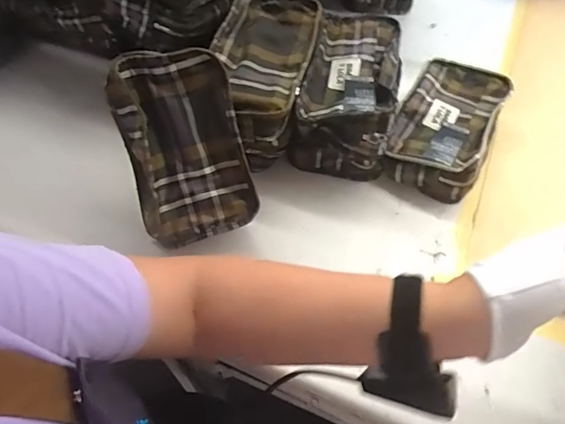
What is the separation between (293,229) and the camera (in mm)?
536

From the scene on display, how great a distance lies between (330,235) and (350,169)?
3.71 inches

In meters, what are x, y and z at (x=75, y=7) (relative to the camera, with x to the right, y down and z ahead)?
(-0.272, -0.268, 0.593)

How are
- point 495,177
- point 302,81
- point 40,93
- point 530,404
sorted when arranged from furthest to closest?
point 40,93
point 495,177
point 302,81
point 530,404

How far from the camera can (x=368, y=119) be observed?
495mm

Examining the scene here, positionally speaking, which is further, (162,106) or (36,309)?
(162,106)

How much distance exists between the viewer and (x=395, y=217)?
1.792ft

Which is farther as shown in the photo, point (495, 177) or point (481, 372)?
point (495, 177)

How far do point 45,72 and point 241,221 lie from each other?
0.433 metres

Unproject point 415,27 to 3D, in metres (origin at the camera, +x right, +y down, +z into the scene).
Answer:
(0.233, -0.324, 0.793)

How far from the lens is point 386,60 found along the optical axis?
56.2 cm

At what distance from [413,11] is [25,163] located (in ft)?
2.204

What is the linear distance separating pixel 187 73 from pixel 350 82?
0.672ft

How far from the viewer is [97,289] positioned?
28.7cm

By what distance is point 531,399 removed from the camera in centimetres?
43.2

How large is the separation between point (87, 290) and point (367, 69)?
0.428 metres

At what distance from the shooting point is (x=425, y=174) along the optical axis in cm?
54.5

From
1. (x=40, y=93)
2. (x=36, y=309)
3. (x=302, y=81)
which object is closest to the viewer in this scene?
(x=36, y=309)

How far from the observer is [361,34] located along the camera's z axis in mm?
583

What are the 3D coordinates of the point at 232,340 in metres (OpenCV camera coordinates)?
(-0.039, 0.100, 0.349)

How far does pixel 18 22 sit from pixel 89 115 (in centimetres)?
19.8

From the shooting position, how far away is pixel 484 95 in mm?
611

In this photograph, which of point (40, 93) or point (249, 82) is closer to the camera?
point (249, 82)
